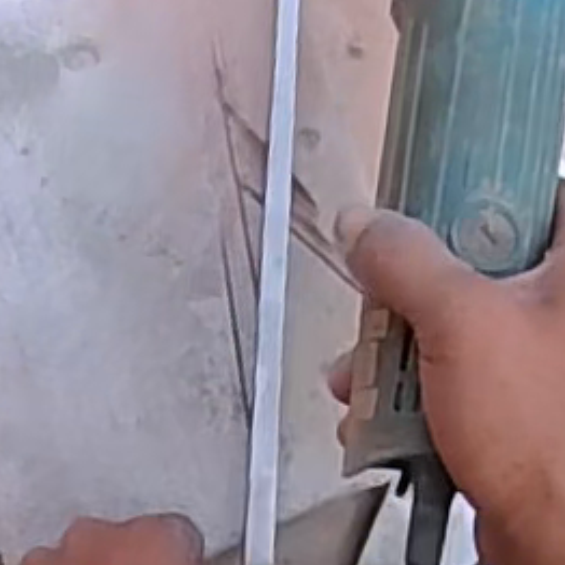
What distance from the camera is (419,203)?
1.310 ft

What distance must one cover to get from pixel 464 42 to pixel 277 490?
21.1 cm

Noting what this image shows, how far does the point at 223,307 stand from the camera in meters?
0.54

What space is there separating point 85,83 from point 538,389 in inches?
10.86

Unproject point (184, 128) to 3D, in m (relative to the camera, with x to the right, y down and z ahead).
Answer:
(-0.044, -0.068, 0.543)

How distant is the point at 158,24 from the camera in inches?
21.45

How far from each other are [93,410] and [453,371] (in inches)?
8.44

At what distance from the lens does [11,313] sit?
1.712 ft

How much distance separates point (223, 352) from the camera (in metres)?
0.53

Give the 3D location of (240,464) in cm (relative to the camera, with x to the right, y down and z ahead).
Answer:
(-1.8, 7.8, 52.6)

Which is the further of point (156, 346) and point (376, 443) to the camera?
point (156, 346)

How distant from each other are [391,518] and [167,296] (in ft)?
0.53

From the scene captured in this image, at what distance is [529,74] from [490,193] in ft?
0.14

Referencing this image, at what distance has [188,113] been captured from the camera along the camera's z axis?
543 millimetres

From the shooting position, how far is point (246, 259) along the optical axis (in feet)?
1.76

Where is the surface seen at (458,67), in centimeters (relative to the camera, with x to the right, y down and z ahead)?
(5.7, -7.0, 40.7)

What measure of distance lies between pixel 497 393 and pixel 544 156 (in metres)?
0.10

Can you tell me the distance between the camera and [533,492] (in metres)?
0.35

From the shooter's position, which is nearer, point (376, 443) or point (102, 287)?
point (376, 443)

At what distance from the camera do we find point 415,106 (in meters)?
0.41
